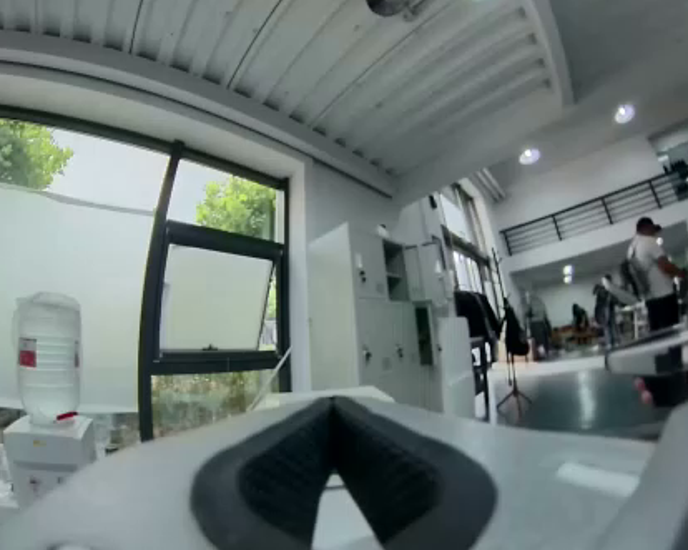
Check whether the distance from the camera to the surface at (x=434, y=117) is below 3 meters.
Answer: Yes
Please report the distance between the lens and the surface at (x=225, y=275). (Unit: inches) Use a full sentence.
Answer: Seen from the camera, the surface at (x=225, y=275) lies at a depth of 64.4 inches.
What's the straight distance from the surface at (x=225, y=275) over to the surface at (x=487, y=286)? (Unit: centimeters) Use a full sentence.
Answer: distance from the surface at (x=225, y=275) to the surface at (x=487, y=286) is roughly 549.9 centimeters
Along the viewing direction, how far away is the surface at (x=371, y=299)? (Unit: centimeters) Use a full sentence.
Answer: The distance from the camera to the surface at (x=371, y=299) is 139.4 centimeters.
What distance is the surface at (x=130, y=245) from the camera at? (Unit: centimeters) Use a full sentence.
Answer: The camera is separated from the surface at (x=130, y=245) by 117.3 centimeters.
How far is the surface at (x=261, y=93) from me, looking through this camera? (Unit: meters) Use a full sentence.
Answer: Looking through the camera, the surface at (x=261, y=93) is about 1.497 meters away.
